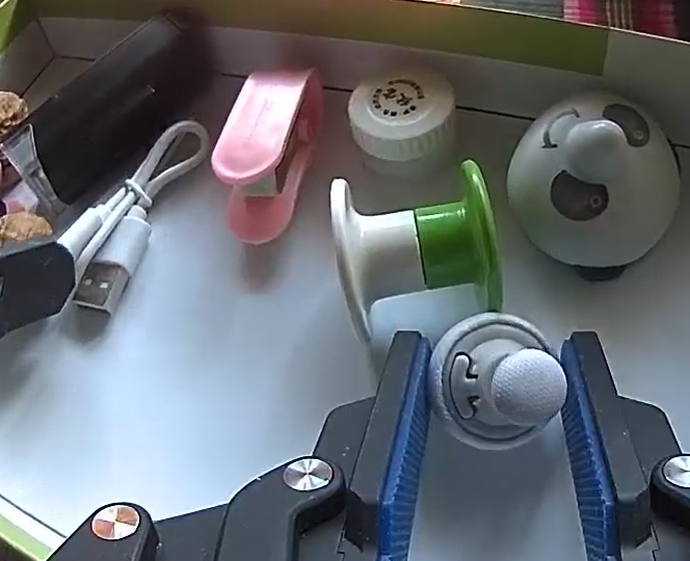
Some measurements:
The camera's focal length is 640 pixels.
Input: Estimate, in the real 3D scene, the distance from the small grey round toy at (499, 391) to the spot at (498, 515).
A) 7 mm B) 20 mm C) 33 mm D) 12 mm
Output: C) 33 mm
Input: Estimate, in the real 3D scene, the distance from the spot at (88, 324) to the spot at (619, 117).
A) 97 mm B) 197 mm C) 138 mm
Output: C) 138 mm
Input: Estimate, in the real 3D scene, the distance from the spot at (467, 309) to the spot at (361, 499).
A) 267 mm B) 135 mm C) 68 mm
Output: C) 68 mm
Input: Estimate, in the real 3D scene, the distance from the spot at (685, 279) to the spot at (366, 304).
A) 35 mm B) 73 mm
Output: B) 73 mm
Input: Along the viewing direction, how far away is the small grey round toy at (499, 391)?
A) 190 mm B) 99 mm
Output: B) 99 mm
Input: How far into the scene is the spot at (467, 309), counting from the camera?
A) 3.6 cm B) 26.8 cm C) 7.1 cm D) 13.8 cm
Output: D) 13.8 cm
